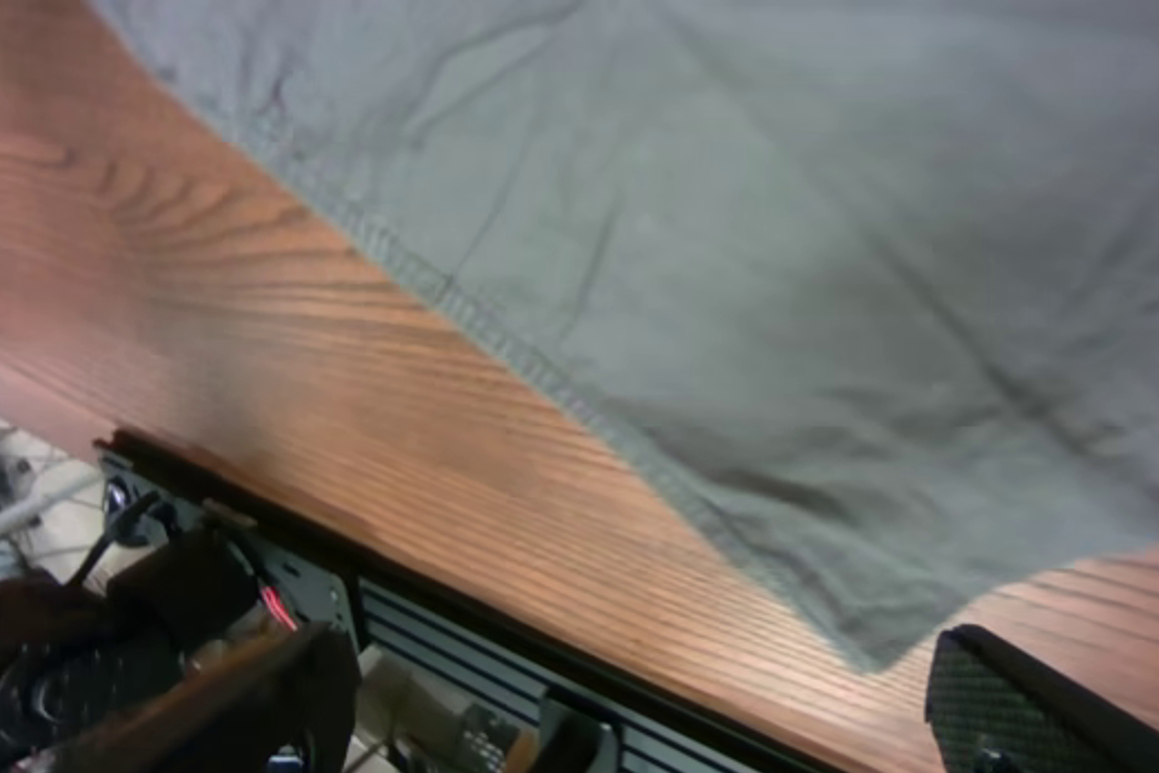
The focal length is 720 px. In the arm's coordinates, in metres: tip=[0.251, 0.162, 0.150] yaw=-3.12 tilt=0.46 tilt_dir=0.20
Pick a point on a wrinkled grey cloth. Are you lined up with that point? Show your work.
Wrinkled grey cloth: at (906, 254)
Spot straight below the gripper: (873, 281)
Error right in the picture ≈ 0.008 m
Error up in the picture ≈ 0.010 m
Picture right, in the arm's axes = (cos(yaw), sin(yaw)) = (cos(-3.12), sin(-3.12)) = (-1.000, -0.022)
Picture up, in the arm's axes = (-sin(yaw), cos(yaw)) = (0.022, -1.000)
Move = error right × picture right + error up × picture up = 0.008 × (-1.000, -0.022) + 0.010 × (0.022, -1.000) = (-0.008, -0.010) m
New position = tip + move = (0.251, 0.162) + (-0.008, -0.010) = (0.243, 0.152) m
Distance to move = √((-0.008)² + (-0.010)²) = 0.013 m
Lined up (within 0.02 m)? 0.013 < 0.02, so yes
